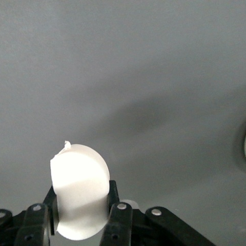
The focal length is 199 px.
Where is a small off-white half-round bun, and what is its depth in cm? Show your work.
Pixel: (80, 190)
Endpoints: (54, 192), (109, 187)
Apparent size = √((109 - 54)² + (192 - 187)²) = 55 px
True size ≈ 3.9 cm
Distance from the camera = focal length × true size / apparent size = 199 × 3.9 / 55 = 14.1 cm
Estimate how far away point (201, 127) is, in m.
0.441
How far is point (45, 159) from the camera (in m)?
0.421
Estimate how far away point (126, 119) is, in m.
0.413
